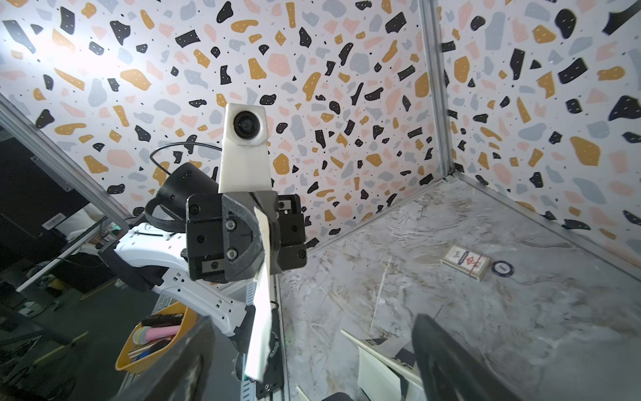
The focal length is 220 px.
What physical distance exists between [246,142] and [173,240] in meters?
0.251

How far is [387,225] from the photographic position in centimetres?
75.7

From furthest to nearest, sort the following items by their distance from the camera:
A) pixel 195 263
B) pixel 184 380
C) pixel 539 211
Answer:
1. pixel 539 211
2. pixel 195 263
3. pixel 184 380

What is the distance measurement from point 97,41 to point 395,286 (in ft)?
2.953

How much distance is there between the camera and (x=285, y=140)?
2.295 feet

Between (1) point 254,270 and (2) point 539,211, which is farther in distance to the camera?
(2) point 539,211

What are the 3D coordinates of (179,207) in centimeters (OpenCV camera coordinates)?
(-15.9, 0.9, 26.0)

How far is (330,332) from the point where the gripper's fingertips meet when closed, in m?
0.546

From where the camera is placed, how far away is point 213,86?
23.59 inches

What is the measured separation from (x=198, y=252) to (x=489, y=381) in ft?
0.621

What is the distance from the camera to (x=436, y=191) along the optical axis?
77.6 centimetres

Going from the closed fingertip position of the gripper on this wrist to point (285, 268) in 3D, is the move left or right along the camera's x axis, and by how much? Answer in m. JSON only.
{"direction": "left", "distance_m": 0.027}

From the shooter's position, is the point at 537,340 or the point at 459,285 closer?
the point at 537,340

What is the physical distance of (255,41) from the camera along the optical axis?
1.894 feet

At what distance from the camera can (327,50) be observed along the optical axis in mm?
616

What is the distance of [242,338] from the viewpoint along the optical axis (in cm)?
50.6

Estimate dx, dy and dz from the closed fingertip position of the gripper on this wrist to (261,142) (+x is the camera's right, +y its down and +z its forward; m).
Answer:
(-0.048, -0.097, 0.102)

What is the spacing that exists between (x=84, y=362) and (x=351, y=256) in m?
3.066

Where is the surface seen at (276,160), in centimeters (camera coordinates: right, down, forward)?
(-12.7, -11.5, 72.1)

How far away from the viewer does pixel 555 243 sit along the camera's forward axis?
504 millimetres

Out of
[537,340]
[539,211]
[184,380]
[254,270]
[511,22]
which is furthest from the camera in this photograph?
[539,211]

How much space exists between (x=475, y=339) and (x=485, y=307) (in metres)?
0.069

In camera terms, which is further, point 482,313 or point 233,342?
point 233,342

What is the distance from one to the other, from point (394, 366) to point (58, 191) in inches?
38.33

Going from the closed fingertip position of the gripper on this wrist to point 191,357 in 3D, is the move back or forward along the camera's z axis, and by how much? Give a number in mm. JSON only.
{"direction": "back", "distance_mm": 18}

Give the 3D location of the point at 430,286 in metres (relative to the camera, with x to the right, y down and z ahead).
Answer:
(0.281, 0.201, 0.550)

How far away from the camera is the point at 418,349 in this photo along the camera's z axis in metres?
0.092
